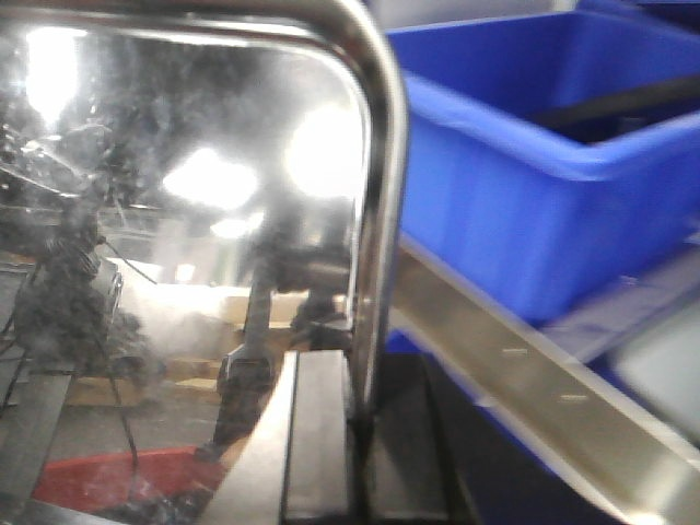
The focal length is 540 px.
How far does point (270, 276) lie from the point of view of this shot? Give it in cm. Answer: The z-distance from the camera to point (270, 276) is 13.9 cm.
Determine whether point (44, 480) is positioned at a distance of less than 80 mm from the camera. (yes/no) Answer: No
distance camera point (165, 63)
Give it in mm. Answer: The camera sees point (165, 63) at a depth of 132 mm.
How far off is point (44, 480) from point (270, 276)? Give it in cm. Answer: Taking depth into account, point (270, 276) and point (44, 480) are 9.1 cm apart.
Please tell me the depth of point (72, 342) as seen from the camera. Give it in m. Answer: Relative to the camera, point (72, 342) sits at a depth of 0.149 m.
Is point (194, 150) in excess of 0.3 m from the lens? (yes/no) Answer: No
